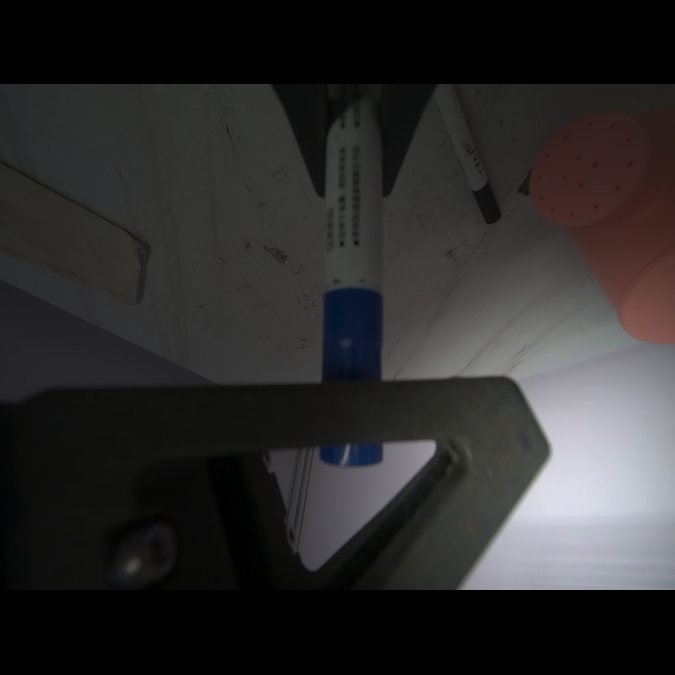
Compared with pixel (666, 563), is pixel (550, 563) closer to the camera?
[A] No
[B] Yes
A
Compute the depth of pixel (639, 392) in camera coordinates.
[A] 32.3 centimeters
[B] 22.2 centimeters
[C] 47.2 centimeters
A
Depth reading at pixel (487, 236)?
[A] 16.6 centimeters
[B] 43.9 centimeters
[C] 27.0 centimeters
C
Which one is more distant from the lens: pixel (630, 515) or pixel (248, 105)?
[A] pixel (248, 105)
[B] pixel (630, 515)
B
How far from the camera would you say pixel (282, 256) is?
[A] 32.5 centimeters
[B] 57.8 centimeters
A
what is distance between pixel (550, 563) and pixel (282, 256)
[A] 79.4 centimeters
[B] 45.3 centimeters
B
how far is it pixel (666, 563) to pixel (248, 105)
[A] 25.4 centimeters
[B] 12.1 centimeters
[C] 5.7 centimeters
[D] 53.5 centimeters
D
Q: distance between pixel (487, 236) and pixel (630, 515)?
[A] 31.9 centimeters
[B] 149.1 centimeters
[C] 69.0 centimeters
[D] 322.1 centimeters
A
